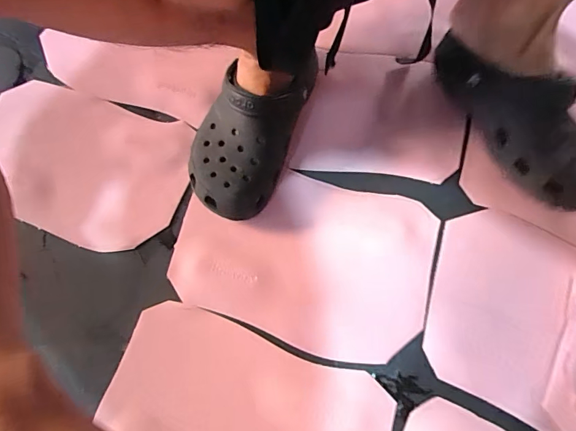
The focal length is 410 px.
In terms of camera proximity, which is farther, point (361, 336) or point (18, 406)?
point (361, 336)

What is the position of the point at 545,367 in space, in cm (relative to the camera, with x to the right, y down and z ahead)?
(23.7, 14.1, 39.9)

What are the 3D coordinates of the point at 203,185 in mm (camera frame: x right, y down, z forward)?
(-91, -32, 428)

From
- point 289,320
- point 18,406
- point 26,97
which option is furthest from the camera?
point 26,97

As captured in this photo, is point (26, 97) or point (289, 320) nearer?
point (289, 320)

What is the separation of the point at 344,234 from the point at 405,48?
10.46 inches

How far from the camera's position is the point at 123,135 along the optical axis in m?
0.482

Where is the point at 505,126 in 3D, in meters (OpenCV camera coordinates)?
(0.219, -0.090, 0.433)

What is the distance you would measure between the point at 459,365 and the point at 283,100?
1.031ft

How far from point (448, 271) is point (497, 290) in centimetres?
5.1

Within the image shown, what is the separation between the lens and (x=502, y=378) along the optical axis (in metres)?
0.395

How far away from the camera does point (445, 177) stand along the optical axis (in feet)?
1.531

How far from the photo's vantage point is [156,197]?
18.33 inches

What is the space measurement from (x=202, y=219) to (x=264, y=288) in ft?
0.345

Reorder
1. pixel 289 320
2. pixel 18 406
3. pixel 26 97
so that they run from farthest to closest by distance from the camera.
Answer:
pixel 26 97 > pixel 289 320 > pixel 18 406

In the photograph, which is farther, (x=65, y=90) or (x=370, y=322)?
(x=65, y=90)

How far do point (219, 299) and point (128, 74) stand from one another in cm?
31.0

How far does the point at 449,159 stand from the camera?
0.478m

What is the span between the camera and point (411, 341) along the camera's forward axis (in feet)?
1.334

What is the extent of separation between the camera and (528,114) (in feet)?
1.378

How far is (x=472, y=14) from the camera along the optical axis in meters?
0.452

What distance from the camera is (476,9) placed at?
0.447m

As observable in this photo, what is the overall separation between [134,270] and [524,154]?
1.356 ft
